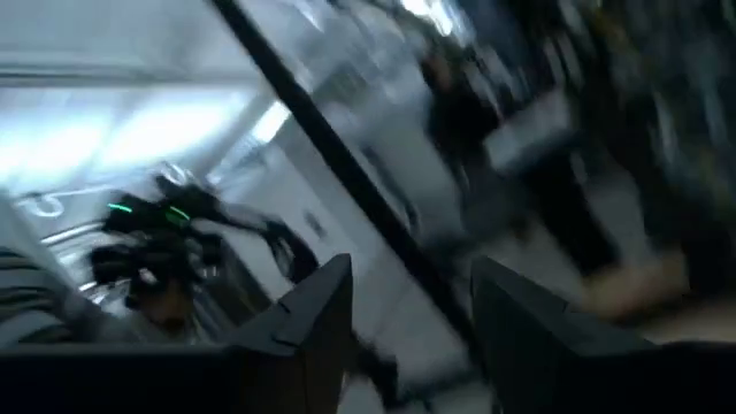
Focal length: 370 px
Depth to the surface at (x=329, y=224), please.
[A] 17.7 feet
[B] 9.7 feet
A
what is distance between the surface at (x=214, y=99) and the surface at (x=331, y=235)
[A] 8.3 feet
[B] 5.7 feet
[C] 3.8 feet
A
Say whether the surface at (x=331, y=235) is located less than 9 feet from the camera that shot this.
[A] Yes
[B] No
B
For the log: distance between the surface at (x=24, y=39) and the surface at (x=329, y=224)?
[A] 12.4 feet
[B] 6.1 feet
A
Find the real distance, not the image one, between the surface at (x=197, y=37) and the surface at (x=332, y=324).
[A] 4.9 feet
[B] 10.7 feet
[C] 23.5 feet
B
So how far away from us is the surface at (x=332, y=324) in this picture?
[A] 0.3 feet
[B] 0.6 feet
A
